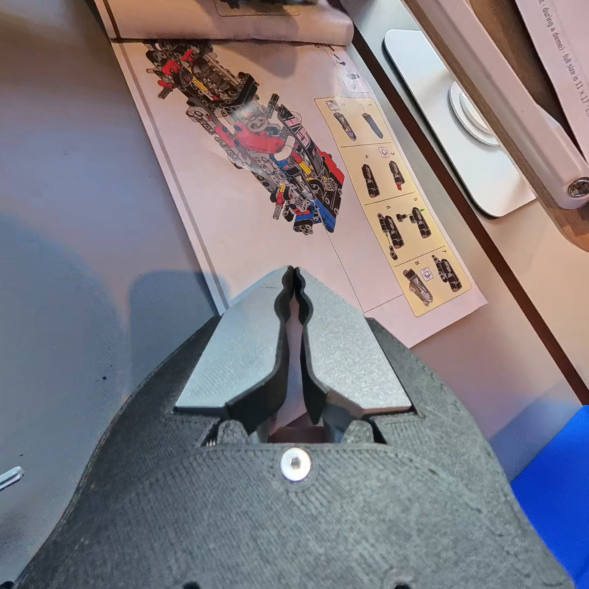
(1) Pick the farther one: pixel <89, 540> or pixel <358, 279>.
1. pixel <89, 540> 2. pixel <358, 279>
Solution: 2
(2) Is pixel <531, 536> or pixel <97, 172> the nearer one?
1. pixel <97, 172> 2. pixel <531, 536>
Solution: 2
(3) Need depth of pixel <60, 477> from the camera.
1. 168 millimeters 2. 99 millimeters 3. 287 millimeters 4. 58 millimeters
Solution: 2
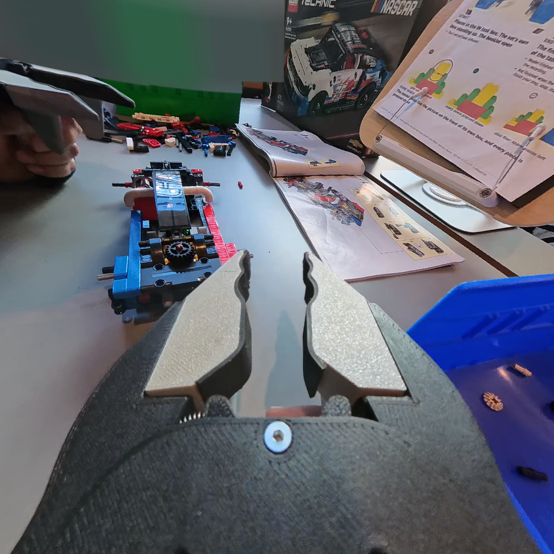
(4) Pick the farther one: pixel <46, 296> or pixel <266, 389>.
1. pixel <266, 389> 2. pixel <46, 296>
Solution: 2
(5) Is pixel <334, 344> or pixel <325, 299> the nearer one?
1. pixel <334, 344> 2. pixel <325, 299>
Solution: 1
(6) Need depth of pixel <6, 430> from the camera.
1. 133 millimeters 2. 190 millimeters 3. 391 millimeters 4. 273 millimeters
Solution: 1
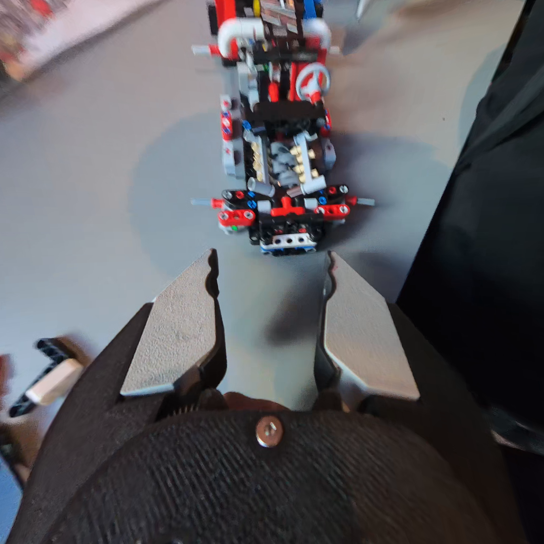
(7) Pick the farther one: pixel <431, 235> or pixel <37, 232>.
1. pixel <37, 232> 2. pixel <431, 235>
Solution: 2
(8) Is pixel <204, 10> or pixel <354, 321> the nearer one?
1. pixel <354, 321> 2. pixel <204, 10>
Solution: 1
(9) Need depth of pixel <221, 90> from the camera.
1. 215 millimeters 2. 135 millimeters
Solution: 1
